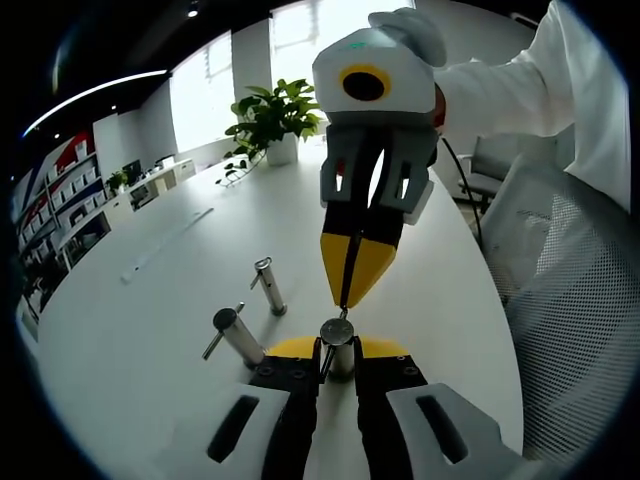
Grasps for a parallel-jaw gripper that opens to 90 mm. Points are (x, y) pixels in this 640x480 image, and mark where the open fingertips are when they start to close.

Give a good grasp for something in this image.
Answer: [[255, 287], [285, 292]]

